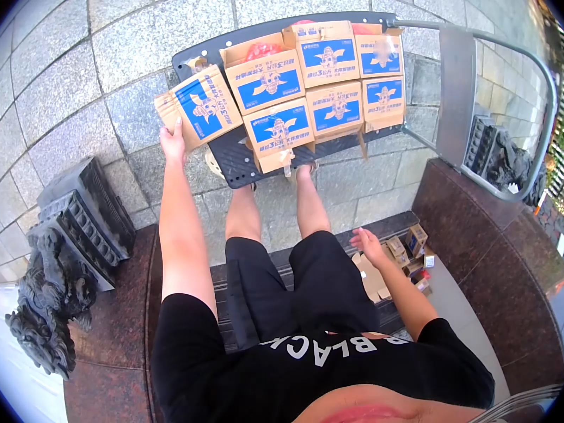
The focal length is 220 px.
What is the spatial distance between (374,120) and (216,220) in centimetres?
93.6

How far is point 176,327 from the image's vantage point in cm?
22.6

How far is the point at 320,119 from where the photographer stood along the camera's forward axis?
653 millimetres

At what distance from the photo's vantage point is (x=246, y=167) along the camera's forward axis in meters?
0.816

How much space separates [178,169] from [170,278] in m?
0.271

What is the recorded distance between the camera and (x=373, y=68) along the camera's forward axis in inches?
21.94

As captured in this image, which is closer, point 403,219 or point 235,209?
point 235,209

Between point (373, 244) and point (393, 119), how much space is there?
49.8 cm

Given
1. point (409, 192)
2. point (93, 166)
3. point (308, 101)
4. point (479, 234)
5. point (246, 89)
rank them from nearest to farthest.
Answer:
1. point (246, 89)
2. point (308, 101)
3. point (93, 166)
4. point (479, 234)
5. point (409, 192)

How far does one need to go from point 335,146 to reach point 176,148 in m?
0.618

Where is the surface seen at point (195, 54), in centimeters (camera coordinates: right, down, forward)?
(-26.2, -47.7, 49.5)

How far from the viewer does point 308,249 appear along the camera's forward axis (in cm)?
69.9

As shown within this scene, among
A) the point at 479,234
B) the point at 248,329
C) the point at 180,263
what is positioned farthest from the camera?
the point at 479,234

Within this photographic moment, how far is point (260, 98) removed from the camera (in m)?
0.556

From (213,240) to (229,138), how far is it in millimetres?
766

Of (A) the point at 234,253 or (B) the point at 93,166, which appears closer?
(A) the point at 234,253

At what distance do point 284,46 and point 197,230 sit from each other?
0.573 m

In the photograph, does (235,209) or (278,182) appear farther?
(278,182)

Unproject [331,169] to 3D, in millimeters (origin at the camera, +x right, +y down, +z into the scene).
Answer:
(275, -234, 1170)

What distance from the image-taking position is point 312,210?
84.3 centimetres

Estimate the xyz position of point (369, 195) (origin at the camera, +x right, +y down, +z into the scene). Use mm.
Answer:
(590, -109, 1387)

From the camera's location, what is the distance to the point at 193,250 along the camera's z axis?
13.83 inches

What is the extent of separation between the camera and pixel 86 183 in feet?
1.988
